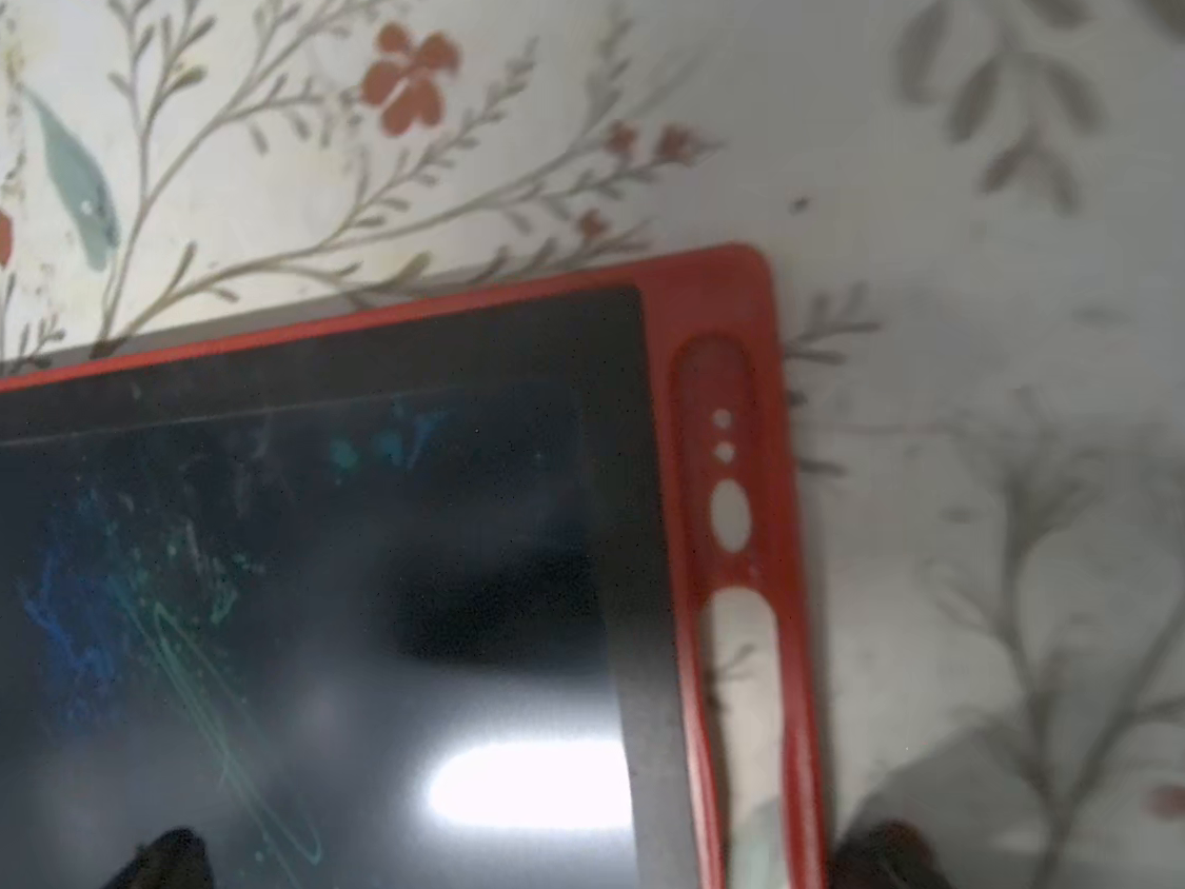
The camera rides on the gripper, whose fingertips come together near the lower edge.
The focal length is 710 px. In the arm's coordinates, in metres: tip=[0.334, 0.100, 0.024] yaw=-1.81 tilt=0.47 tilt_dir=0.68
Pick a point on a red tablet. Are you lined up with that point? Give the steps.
Red tablet: pixel (330, 593)
Spot straight below the gripper: (573, 812)
Gap right in the picture ≈ -0.044 m
Gap up in the picture ≈ 0.026 m
Picture right, in the arm's axes = (cos(yaw), sin(yaw)) = (cos(-1.81), sin(-1.81)) = (-0.237, -0.972)
Picture up, in the arm's axes = (-sin(yaw), cos(yaw)) = (0.972, -0.237)
Move = gap right × picture right + gap up × picture up = -0.044 × (-0.237, -0.972) + 0.026 × (0.972, -0.237) = (0.036, 0.037) m
Target = tip + move = (0.334, 0.100) + (0.036, 0.037) = (0.370, 0.137) m
Distance to move = √(0.036² + 0.037²) = 0.052 m
Lined up (within 0.02 m)? 0.052 ≥ 0.02, so no
